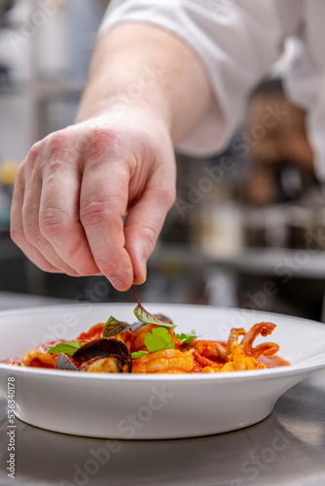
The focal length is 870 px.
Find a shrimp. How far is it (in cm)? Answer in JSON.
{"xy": [164, 362], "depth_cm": 56.0}
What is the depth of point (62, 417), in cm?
51.8
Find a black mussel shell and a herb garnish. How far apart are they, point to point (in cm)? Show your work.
Black mussel shell: at (104, 351), depth ≈ 56.7 cm
Herb garnish: at (156, 342), depth ≈ 57.3 cm
Gap in the image plane ≈ 3.4 cm
Depth gap = 57.3 − 56.7 = 0.6 cm
Straight-line distance = √(gap in the image plane² + depth gap²) = √(3.4² + 0.6²) = 3.5 cm
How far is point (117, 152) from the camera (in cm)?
61.2
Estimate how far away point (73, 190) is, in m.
0.592
